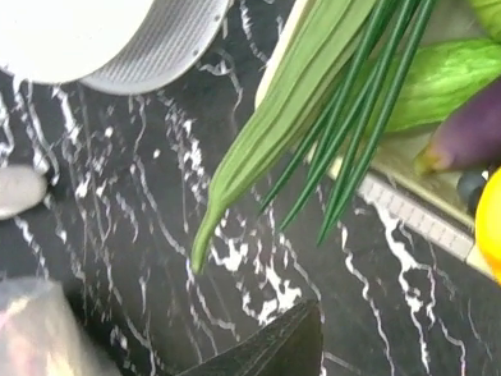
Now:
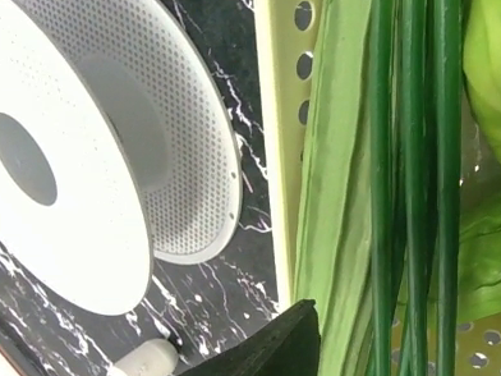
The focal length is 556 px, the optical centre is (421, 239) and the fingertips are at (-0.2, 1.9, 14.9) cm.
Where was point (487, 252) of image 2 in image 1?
[428, 62]
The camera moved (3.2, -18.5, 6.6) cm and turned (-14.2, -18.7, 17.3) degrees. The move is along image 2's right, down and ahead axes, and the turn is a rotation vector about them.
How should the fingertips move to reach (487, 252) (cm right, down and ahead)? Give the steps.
Same point in image 1: (428, 62)
Lens distortion: small
Corrected for the turn = (428, 62) rotated by (14.2, 18.7, -17.3) degrees = (540, -141)
Shift in y = -141 - 252 = -393 px
Pixels from centre = -141 - 239 = -380 px
Depth = (focal length · move down - pixels from centre · move ahead) / shift = (556 · (-18.5) - (-380) · 6.6) / (-393) = (-10286 - (-2508)) / (-393) = -7778 / (-393) = 19.8 cm
Right of the camera = (x - centre x) · depth / focal length = (487 - 421) · 19.8 / 556 = 2.4 cm
Down from the camera = (y - centre y) · depth / focal length = (252 - 239) · 19.8 / 556 = 0.5 cm
From the fingertips = (right, down, depth) - fingertips = (2.4, 0.5, 19.8) - (-0.2, 1.9, 14.9) = (2.6, -1.4, 4.9) cm
Between the fingers? no
